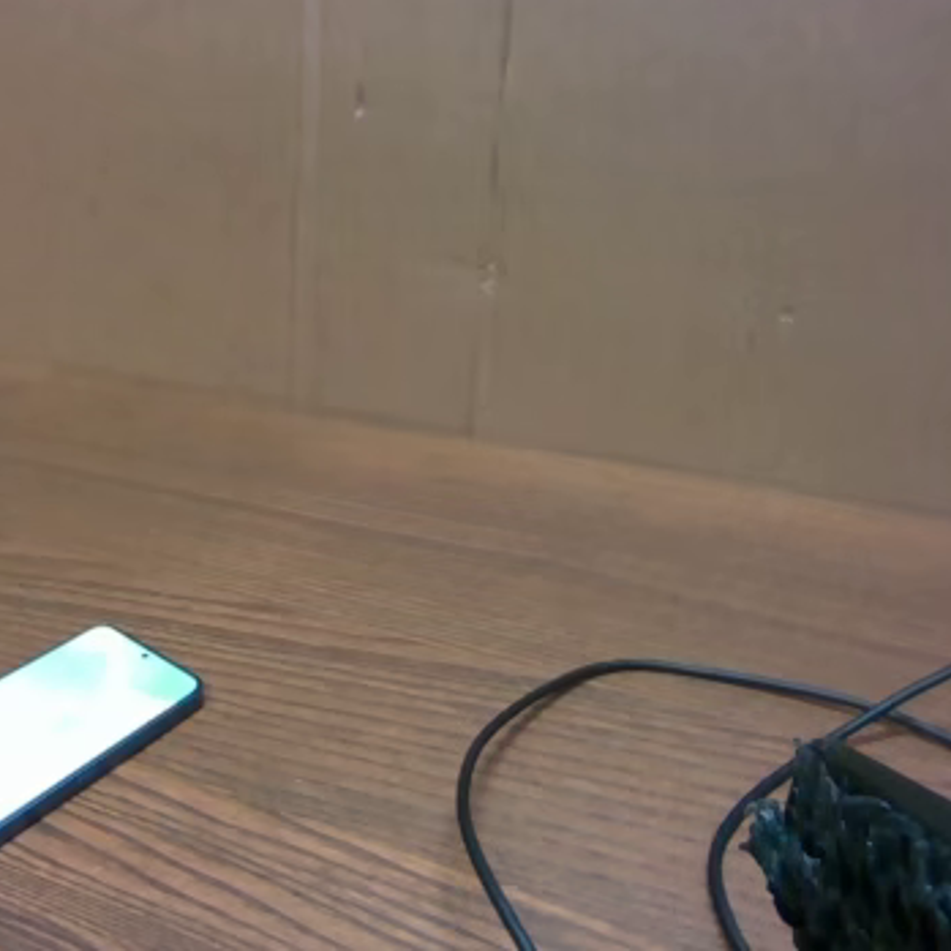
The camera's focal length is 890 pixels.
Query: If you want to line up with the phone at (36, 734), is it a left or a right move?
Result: left
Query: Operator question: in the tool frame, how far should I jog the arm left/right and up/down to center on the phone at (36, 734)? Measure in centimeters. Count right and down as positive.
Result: [-13.1, 17.8]
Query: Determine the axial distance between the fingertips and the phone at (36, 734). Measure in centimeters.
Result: 20.3
